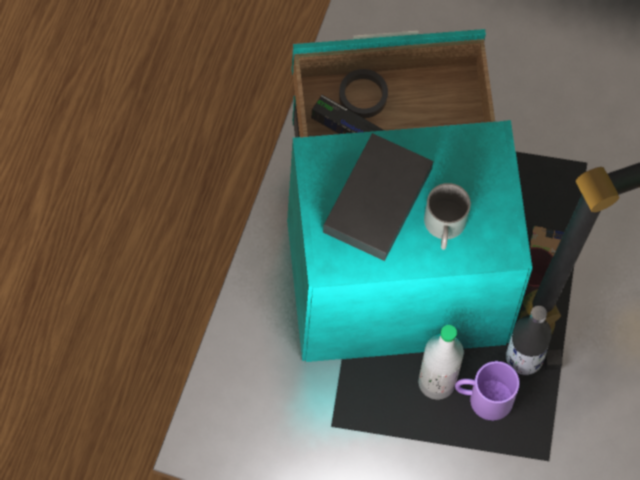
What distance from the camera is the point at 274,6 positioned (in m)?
6.712

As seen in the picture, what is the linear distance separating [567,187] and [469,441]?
1.973 feet

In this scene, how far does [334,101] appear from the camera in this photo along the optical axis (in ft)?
17.998

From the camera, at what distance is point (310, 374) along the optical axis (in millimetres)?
5586

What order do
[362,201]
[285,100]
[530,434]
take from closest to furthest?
[362,201] < [530,434] < [285,100]

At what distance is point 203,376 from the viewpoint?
18.295ft

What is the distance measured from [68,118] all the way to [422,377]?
1455mm

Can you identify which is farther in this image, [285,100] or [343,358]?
[285,100]

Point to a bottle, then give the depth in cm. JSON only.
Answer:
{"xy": [529, 344], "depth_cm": 541.1}

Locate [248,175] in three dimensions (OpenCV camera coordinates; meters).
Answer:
(-0.171, -0.154, 6.545)

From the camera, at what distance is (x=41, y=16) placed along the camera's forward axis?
668.0cm

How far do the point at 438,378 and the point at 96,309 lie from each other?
4.016 feet

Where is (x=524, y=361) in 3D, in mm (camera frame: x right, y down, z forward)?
(410, 244, 5487)

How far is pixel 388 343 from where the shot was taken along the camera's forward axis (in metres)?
5.538

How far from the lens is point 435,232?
5223 mm

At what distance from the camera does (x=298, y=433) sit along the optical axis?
18.173 ft

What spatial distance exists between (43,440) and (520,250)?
5.010 ft

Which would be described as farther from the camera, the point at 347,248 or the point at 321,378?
the point at 321,378
